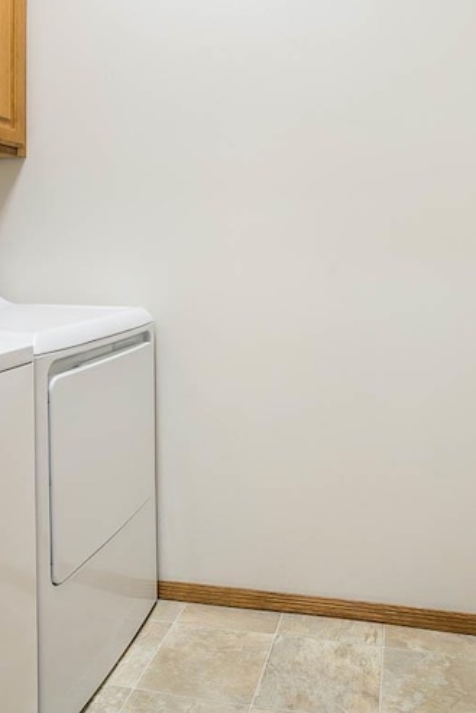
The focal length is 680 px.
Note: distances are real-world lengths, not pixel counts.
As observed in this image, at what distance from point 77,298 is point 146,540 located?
78 centimetres

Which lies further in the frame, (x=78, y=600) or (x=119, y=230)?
(x=119, y=230)

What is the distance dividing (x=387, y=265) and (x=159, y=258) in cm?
71

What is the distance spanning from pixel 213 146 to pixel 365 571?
53.6 inches

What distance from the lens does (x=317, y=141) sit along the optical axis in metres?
1.98

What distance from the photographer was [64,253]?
2238 millimetres

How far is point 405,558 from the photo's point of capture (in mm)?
2121

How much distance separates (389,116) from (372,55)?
189 millimetres

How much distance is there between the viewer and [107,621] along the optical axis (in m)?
1.91

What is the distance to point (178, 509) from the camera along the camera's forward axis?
228 centimetres

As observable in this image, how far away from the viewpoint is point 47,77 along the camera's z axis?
7.11 feet

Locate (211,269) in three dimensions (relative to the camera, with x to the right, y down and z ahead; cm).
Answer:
(-8, -28, 213)

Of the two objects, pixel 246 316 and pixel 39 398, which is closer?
pixel 39 398

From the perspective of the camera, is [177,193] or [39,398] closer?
[39,398]

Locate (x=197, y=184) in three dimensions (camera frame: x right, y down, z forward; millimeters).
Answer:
(-127, -544, 2088)

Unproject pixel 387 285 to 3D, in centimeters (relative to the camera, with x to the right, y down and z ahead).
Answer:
(44, -22, 201)

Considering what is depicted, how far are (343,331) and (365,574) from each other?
0.72 meters

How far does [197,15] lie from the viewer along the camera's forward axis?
2.01 m

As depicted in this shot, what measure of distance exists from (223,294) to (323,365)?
0.38m

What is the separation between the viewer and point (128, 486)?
6.61ft

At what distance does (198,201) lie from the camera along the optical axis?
6.88ft
